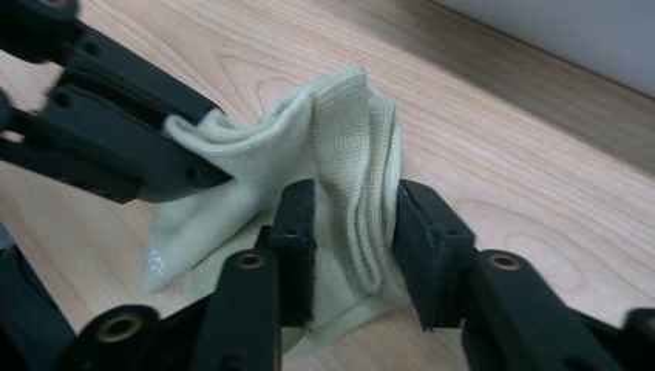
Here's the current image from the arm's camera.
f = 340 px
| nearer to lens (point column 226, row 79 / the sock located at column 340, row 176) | The sock located at column 340, row 176. |
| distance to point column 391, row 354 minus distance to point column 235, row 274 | 4.6 cm. |
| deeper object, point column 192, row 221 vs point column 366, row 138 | Point column 192, row 221. |
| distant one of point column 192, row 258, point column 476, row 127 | Point column 476, row 127. |
